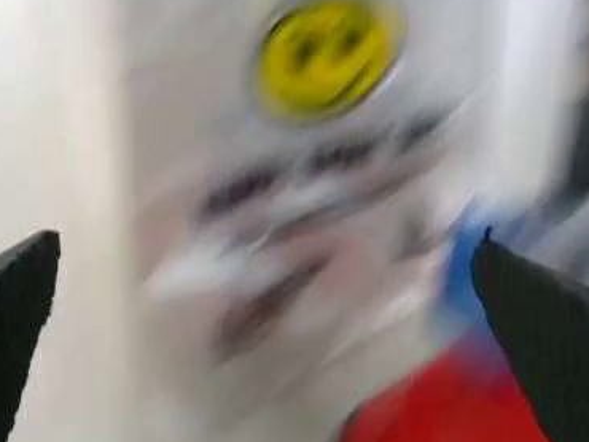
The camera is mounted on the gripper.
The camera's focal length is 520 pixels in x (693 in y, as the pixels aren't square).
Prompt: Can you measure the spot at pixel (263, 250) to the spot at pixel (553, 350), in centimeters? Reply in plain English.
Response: The distance is about 28.2 cm.

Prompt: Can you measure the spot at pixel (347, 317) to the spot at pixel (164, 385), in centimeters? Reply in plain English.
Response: The distance is about 17.3 cm.

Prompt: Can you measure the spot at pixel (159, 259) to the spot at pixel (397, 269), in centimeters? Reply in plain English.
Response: The distance is about 23.6 cm.

